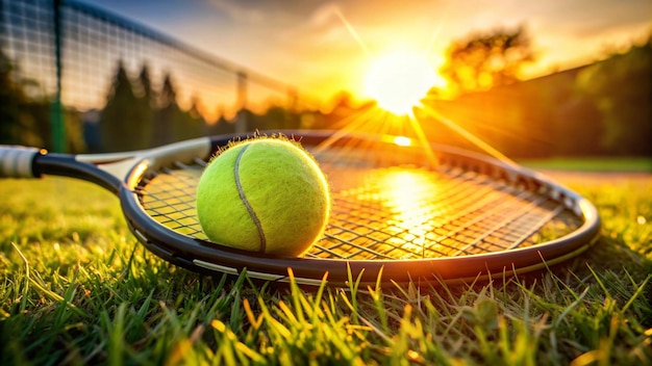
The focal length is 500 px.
Quick one: depth of the racket head? Measure in m. Roughly is fine. -> roughly 0.35 m
The tennis ball at column 264, row 198 is how far from the camera? Measure in m. Roughly is fine. -> roughly 0.24 m
Less than 0.4 m from the camera: is that where point column 267, row 172 is? -> yep
Depth estimate for point column 277, row 223, please. Measure in m. Roughly is fine. -> roughly 0.24 m
Estimate the distance from the camera to point column 250, row 177. Measure in m. Roughly is fine. -> roughly 0.24 m
Let me know the depth of point column 225, row 176. Measure in m. Roughly is fine. -> roughly 0.25 m
Please compute the straight-line distance between the racket head at column 373, row 214 and the tennis ball at column 264, row 198. Measure in m. Roughly is fine. -> roughly 0.12 m
